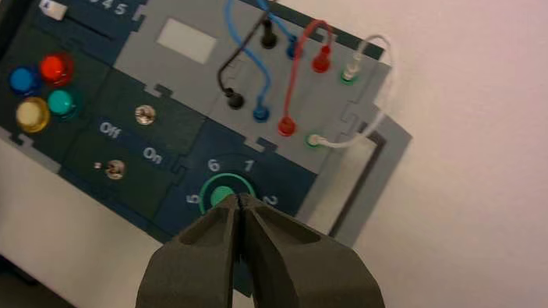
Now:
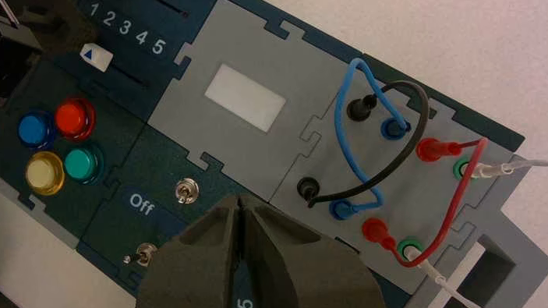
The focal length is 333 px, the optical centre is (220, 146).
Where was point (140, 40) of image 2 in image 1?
[106, 5]
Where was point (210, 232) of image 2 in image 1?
on the gripper
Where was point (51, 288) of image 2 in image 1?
[38, 238]
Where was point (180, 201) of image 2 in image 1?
[141, 123]
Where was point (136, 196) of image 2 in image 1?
[106, 124]
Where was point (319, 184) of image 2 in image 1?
[244, 97]
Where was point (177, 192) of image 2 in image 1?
[138, 117]
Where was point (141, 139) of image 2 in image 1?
[108, 79]
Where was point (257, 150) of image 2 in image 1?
[197, 78]
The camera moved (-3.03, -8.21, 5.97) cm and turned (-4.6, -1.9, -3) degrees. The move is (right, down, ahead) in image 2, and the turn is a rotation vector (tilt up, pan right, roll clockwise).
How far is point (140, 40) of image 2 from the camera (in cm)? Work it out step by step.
Same point in image 1: (106, 5)
Lens distortion: small
With the camera's turn undone = (106, 5) rotated by (4.6, 1.9, 3) degrees = (122, -32)
Disparity in y = -32 - 40 = -72 px
Pixels from centre = -32 - 146 = -178 px
Depth = (focal length * move down - pixels from centre * move ahead) / disparity = (333 * (-8.21) - (-178) * 5.97) / (-72) = (-2733.93 - (-1062.66)) / (-72) = -1671.27 / (-72) = 23.2 cm
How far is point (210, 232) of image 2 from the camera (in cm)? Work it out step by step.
Same point in image 1: it moves with the camera, so can't triangulate
Depth ≈ 9.8 cm
